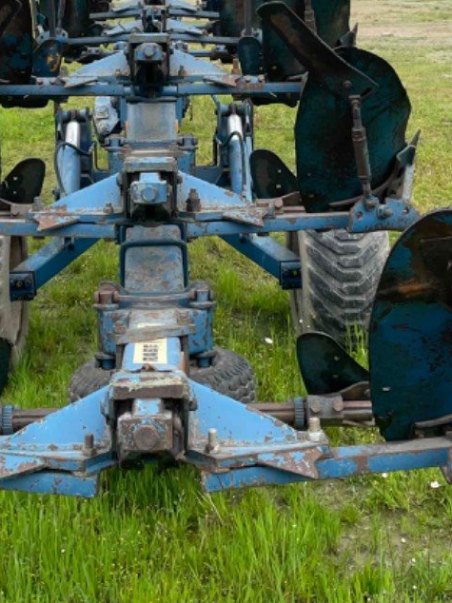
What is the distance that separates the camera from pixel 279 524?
328 centimetres

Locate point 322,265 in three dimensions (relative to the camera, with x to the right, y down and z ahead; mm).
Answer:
(400, -153, 4467)

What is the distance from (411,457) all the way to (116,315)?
1.15 metres

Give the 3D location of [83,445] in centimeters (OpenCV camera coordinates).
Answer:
(-35, 35, 265)

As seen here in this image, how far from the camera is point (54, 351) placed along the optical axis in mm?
4849

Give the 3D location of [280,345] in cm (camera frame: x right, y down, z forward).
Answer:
(24, 19, 480)

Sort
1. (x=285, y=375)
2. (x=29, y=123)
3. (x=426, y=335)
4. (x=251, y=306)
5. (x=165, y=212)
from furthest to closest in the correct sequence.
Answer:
1. (x=29, y=123)
2. (x=251, y=306)
3. (x=285, y=375)
4. (x=165, y=212)
5. (x=426, y=335)

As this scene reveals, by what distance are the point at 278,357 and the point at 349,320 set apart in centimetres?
36

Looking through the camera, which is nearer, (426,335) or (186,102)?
(426,335)

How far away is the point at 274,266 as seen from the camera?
4.64m

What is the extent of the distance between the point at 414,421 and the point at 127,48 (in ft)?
8.81

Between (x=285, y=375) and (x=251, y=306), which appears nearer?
(x=285, y=375)

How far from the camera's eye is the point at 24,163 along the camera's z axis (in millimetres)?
4986

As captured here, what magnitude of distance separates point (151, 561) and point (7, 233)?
4.06ft

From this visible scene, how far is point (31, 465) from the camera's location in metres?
2.55

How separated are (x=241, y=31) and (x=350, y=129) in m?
2.18

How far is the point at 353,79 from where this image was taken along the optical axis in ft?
11.9

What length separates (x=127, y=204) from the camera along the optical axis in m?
3.75

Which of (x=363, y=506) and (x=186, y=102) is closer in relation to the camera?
(x=363, y=506)

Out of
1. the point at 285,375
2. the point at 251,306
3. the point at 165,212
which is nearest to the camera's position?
the point at 165,212

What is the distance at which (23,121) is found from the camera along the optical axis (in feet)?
32.6

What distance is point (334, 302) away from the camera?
445 centimetres

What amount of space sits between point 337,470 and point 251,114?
3847 millimetres
